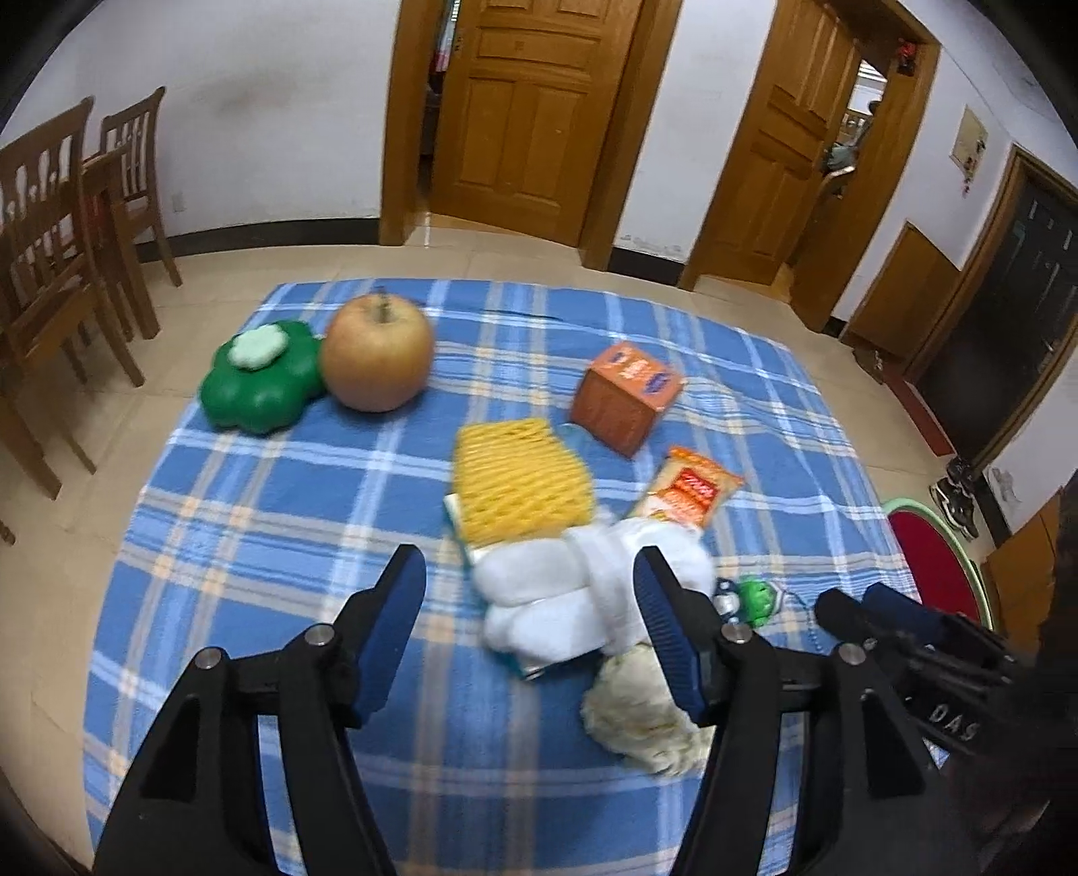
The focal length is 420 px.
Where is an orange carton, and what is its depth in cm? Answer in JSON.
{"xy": [627, 395], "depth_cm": 22.1}
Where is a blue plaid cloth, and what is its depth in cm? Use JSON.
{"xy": [270, 513], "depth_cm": 18.0}
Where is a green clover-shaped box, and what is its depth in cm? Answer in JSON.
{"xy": [260, 385], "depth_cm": 20.1}
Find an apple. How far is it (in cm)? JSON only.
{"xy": [378, 354], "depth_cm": 20.1}
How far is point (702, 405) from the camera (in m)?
0.29
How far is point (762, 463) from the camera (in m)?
0.27
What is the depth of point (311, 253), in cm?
144.8
